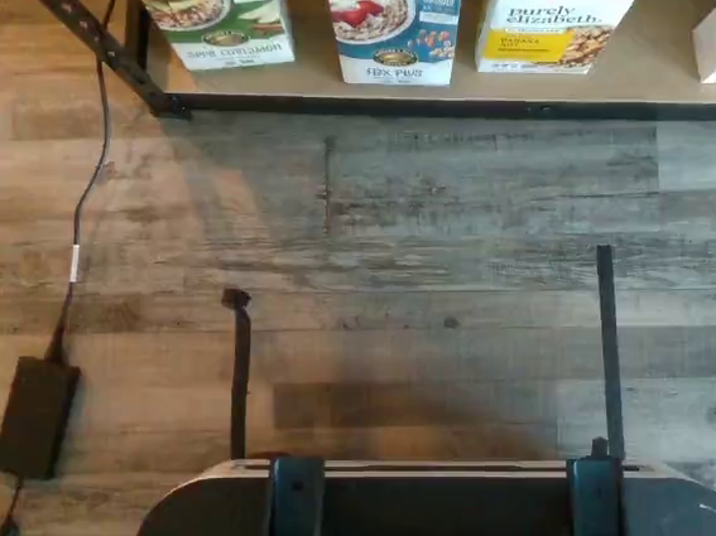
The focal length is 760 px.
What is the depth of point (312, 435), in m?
0.94
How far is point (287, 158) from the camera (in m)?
0.97
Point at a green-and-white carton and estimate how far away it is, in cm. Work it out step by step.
Position in the image: (222, 19)
Edge pixels: (154, 21), (288, 21)
Apparent size = 288 - 154 = 134 px
Physical size: about 13.4 cm
Depth = focal length * physical size / apparent size = 760 * 13.4 / 134 = 76.0 cm
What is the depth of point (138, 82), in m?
0.86
